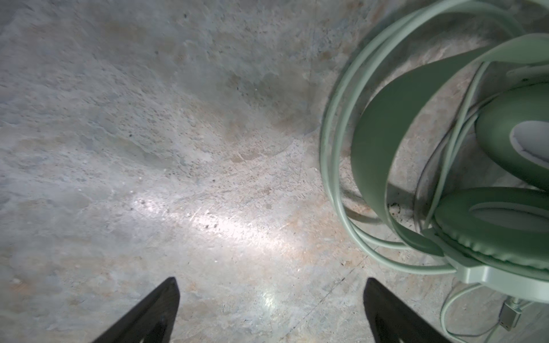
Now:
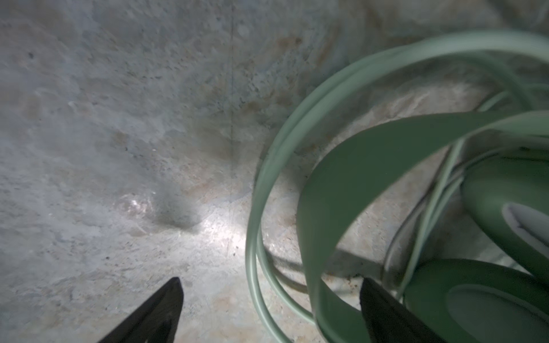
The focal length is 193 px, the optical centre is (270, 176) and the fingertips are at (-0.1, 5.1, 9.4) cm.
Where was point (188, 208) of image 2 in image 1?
[275, 139]
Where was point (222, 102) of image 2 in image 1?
[305, 51]
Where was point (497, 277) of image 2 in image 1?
[514, 194]
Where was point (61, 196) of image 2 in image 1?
[189, 126]
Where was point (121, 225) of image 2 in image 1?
[227, 152]
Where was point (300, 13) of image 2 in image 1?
out of view
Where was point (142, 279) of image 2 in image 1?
[235, 200]
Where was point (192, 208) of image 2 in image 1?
[277, 139]
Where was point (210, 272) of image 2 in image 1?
[285, 196]
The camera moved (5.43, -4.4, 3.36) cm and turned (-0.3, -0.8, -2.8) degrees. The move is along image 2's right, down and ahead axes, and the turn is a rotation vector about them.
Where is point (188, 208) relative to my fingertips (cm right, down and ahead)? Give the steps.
Match in image 1: (275, 139)
Lens distortion: small
Without the rotation = (275, 139) rotated by (0.3, 0.8, 2.8) degrees = (280, 138)
Parallax in x = 280 − 188 = 92 px
Pixels from centre = 280 − 270 = 10 px
Depth = (focal length × move right − pixels from centre × move ahead) / parallax = (193 × 5.43 − 10 × 3.36) / 92 = (1047.99 − 33.6) / 92 = 1014.39 / 92 = 11.0 cm
Right of the camera = (x − centre x) × depth / focal length = (188 − 270) × 11.0 / 193 = -4.7 cm
Down from the camera = (y − centre y) × depth / focal length = (208 − 176) × 11.0 / 193 = 1.8 cm
From the fingertips = (right, down, depth) − fingertips = (-4.7, 1.8, 11.0) − (-0.1, 5.1, 9.4) = (-4.6, -3.3, 1.6) cm
Would the fingertips close on that exact spot? no
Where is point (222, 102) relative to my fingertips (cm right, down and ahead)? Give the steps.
Match in image 1: (305, 51)
Lens distortion: small
Without the rotation = (305, 51) rotated by (0.3, 0.8, 2.8) degrees = (314, 51)
Parallax in x = 314 − 222 = 92 px
Pixels from centre = 314 − 270 = 44 px
Depth = (focal length × move right − pixels from centre × move ahead) / parallax = (193 × 5.43 − 44 × 3.36) / 92 = (1047.99 − 147.84) / 92 = 900.15 / 92 = 9.8 cm
Right of the camera ≈ -2.5 cm
Down from the camera ≈ -3.5 cm
From the fingertips = (right, down, depth) − fingertips = (-2.5, -3.5, 9.8) − (-0.1, 5.1, 9.4) = (-2.4, -8.6, 0.4) cm
Would the fingertips close on that exact spot? no
